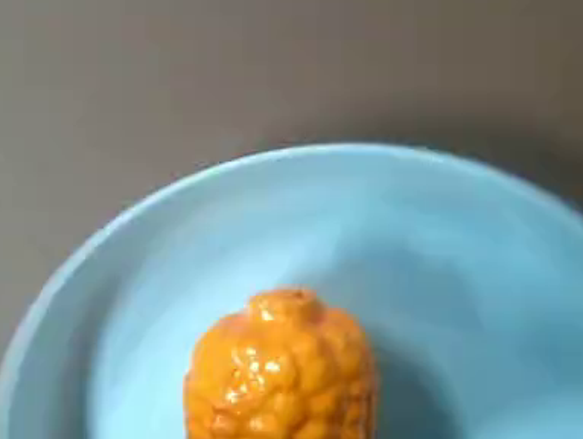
Operator: The orange corn at (282, 413) from the plate at (515, 352), distance?
Options: 0.081 m | 0.142 m
Robot: 0.081 m
Operator: The point at (166, 206) from the point at (76, 60), distance?
Options: 0.044 m | 0.085 m
Robot: 0.044 m
Operator: The point at (187, 319) from the point at (410, 265), distance?
Options: 0.132 m | 0.062 m
Robot: 0.062 m
Operator: The point at (483, 375) from the point at (379, 128), distance?
Options: 0.133 m | 0.073 m
Robot: 0.073 m
Operator: How far away from the viewer does the point at (166, 206) sit?
Options: 0.096 m | 0.148 m
Robot: 0.148 m
